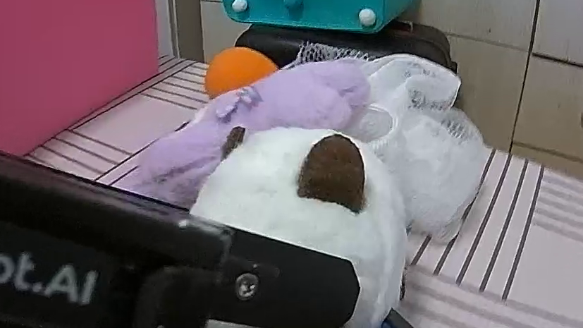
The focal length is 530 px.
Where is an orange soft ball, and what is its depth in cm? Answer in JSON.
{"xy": [239, 66], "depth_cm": 29.2}
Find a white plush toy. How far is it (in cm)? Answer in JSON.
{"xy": [317, 190], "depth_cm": 13.2}
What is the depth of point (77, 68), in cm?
29.6
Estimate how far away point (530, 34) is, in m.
0.838
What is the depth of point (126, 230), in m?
0.064
